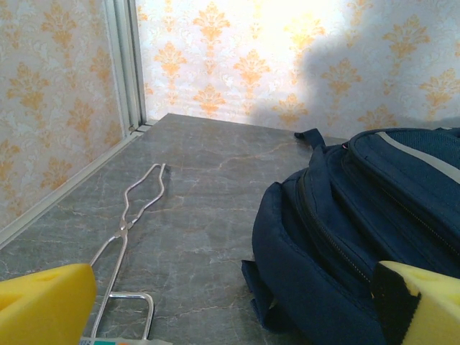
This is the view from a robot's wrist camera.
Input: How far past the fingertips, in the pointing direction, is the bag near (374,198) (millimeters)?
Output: 121 mm
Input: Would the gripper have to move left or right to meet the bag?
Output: right
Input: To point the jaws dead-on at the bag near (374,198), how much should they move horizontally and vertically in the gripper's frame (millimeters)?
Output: 112 mm to the right, then 41 mm down
